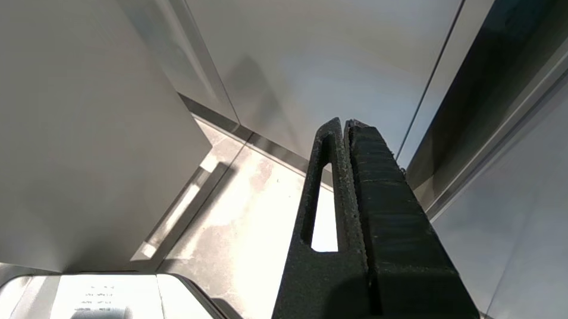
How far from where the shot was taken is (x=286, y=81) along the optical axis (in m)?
0.552

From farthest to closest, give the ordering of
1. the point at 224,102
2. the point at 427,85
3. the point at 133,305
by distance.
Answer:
the point at 224,102 → the point at 133,305 → the point at 427,85

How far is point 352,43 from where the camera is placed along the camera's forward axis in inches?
15.56

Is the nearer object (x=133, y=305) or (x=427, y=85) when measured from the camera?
(x=427, y=85)

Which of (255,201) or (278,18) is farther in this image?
(255,201)

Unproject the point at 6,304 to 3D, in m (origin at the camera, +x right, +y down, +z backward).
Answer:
(-0.384, 0.201, -0.567)

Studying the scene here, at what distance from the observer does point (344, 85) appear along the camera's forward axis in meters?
0.475

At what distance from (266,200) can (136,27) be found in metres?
0.434

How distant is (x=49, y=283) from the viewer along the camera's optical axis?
22.50 inches

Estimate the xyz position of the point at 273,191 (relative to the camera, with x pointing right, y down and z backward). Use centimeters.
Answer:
(-2.1, 7.2, -87.7)

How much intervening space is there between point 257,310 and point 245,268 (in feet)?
0.286

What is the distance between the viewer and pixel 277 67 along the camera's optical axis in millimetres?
530

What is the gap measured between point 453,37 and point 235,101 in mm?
470

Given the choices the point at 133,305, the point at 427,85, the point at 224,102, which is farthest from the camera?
the point at 224,102

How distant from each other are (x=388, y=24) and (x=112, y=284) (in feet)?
1.649

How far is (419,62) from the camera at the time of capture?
14.64 inches

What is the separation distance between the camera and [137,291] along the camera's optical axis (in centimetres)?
55.5

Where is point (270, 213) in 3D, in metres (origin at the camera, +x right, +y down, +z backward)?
(-0.027, 0.120, -0.861)

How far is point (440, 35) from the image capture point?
0.329 meters

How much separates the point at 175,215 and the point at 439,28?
71.5 centimetres

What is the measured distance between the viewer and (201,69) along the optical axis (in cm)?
68.5

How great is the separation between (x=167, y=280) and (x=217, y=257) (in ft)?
0.935

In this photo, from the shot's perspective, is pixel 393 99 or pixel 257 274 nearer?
pixel 393 99
